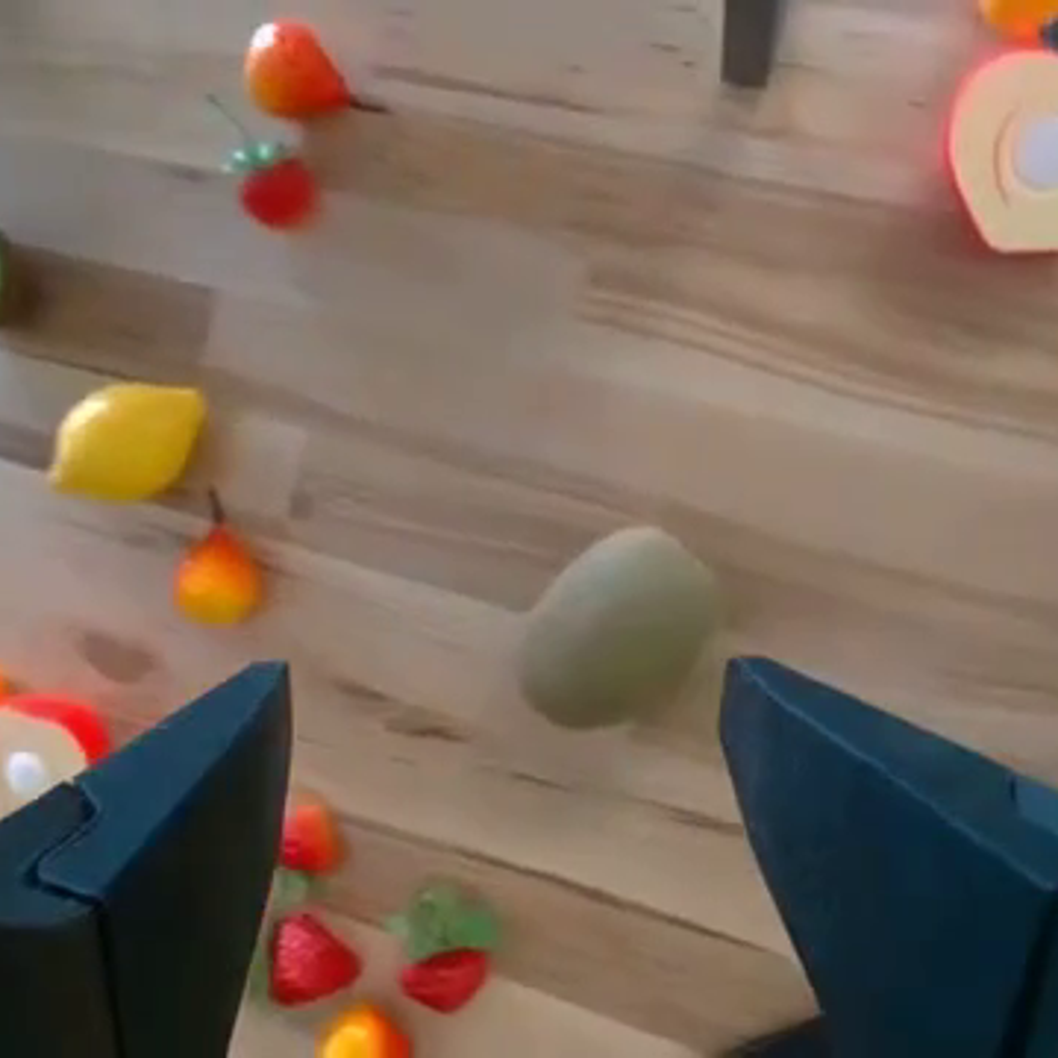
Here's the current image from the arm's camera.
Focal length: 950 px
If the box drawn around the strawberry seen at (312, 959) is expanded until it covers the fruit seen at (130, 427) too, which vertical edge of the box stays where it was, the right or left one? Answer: right
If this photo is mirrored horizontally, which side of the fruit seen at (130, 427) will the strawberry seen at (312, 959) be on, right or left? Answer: left
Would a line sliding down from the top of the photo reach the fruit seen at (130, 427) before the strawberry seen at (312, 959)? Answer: yes
